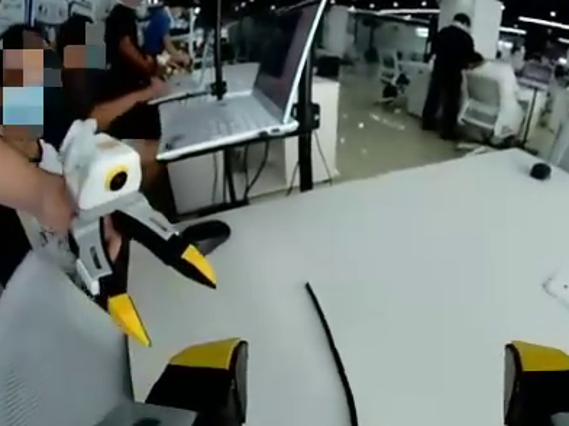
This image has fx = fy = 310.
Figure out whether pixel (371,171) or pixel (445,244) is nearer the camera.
Pixel (445,244)
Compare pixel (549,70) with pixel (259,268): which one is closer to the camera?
Pixel (259,268)
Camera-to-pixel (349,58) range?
Approx. 4820 millimeters
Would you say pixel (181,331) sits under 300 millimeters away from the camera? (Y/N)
N
